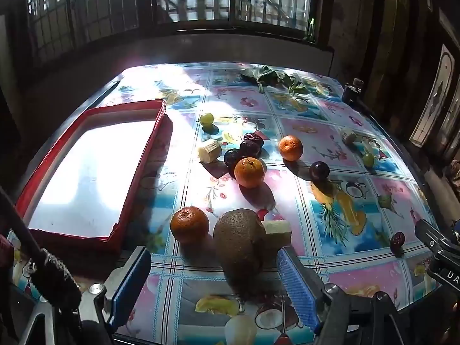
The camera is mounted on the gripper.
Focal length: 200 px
Prompt: Would a 20 millimetres gap between the fingers be wide enough for the orange @ (248, 171)? (Y/N)
Response: N

Prompt: In terms of width, is the kiwi @ (240, 233) smaller than 90 millimetres? (Y/N)
Response: Y

Prompt: To get the orange @ (248, 171) to the kiwi @ (240, 233), which way does it have to go in the frame: down or up?
Response: down

